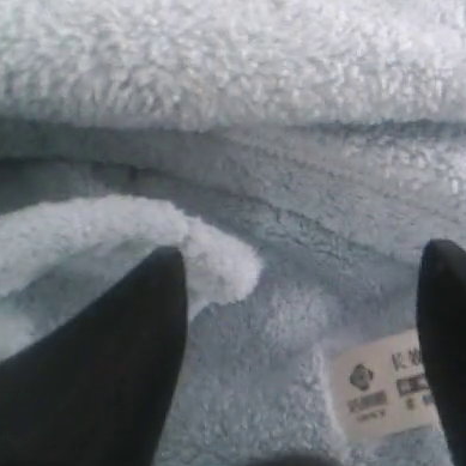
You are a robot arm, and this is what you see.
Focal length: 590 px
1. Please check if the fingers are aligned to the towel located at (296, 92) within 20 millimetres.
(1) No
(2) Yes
(1)
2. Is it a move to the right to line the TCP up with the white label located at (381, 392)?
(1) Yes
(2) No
(1)
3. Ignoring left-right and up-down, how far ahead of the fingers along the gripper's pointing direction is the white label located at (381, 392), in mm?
13 millimetres
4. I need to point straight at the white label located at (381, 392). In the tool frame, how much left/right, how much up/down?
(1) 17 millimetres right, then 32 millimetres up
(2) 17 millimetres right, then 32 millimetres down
(2)
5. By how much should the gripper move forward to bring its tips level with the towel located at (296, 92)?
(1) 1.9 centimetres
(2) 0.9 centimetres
(1)
